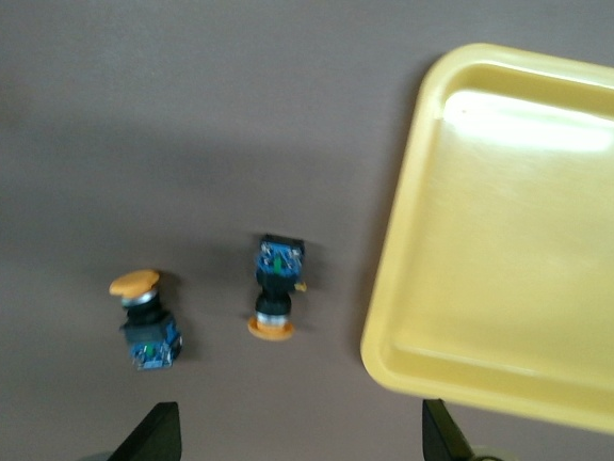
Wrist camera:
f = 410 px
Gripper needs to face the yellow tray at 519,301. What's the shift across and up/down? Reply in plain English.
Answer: Shift it 0.171 metres to the right and 0.003 metres up.
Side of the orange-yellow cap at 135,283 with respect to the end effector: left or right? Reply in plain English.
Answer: It's left for the orange-yellow cap at 135,283.
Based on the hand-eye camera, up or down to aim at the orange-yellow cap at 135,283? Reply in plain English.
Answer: Shift up.
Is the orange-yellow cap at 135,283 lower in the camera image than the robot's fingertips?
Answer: No.
